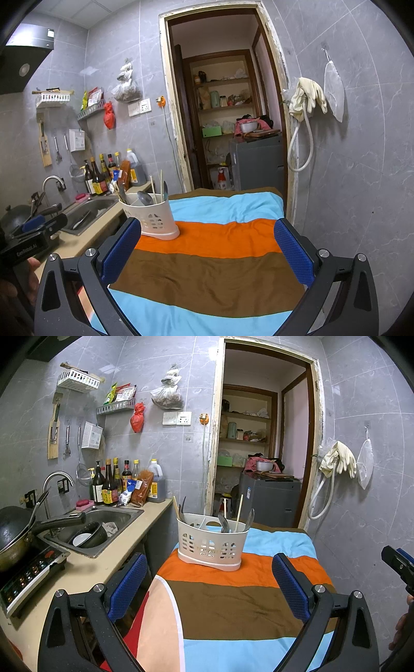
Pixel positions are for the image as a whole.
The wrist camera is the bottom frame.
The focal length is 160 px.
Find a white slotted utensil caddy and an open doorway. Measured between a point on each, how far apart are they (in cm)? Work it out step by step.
White slotted utensil caddy: pixel (212, 545), depth ≈ 40.0 cm
Open doorway: pixel (261, 439), depth ≈ 204.5 cm
Difference in the image plane ≈ 134.6 cm
Depth difference = 204.5 − 40.0 = 164.5 cm
Distance = √(difference in the image plane² + depth difference²) = √(134.6² + 164.5²) = 212.5 cm
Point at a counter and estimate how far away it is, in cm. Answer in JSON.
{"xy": [109, 564], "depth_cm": 38.3}
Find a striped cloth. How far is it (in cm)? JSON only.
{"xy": [233, 599], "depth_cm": 32.2}
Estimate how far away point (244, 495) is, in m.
1.55
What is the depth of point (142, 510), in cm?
78.2
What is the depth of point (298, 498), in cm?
137.4
